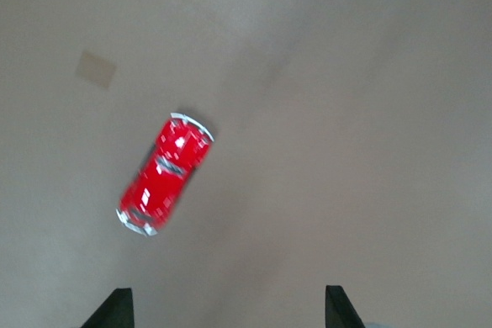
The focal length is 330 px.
The gripper's remaining advance to be level with the red beetle toy at pixel column 165, row 174 is 12.5 centimeters.
The horizontal offset in the image from the tool tip to the red beetle toy at pixel column 165, row 174 is 6.5 centimeters left.
The vertical component of the red beetle toy at pixel column 165, row 174's offset from the gripper axis, in the wrist image, is 4.8 centimeters up.
